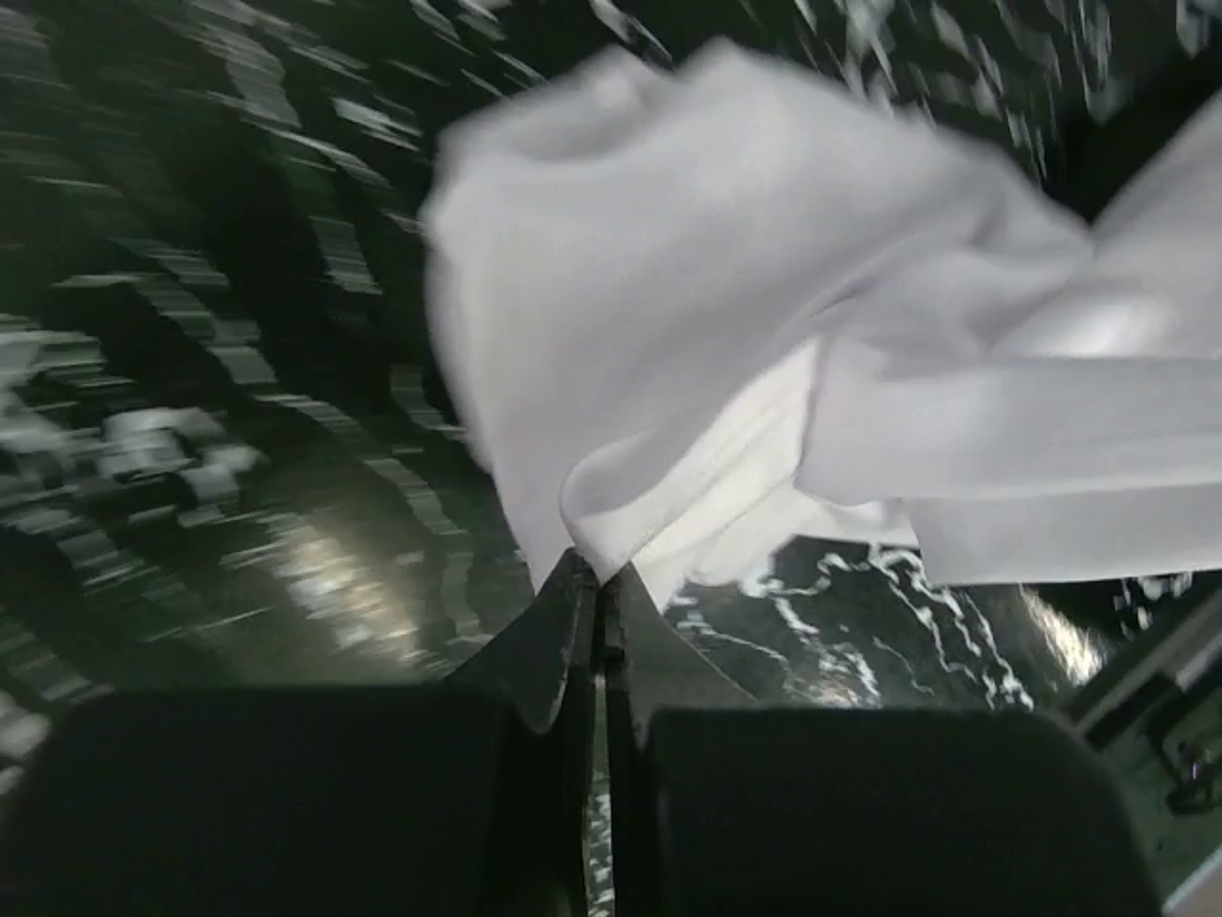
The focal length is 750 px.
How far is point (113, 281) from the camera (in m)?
0.25
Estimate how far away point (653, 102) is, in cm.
28.3
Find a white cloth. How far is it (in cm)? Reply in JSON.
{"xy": [749, 310], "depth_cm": 29.2}
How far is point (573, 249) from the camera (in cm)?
28.4
